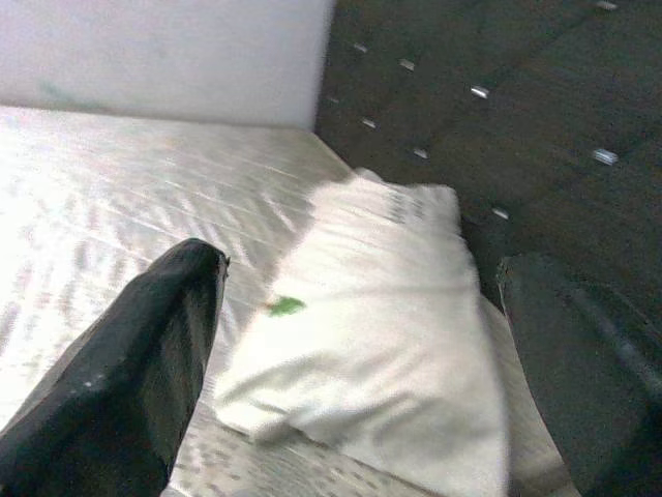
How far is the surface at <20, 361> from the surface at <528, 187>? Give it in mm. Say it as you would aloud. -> eight hundred eight millimetres
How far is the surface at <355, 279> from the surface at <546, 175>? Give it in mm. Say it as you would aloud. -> four hundred five millimetres
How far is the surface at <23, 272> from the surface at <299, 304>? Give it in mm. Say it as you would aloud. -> four hundred fifty-five millimetres
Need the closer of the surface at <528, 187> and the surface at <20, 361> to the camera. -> the surface at <20, 361>
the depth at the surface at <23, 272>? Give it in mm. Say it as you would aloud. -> six hundred fifty-two millimetres
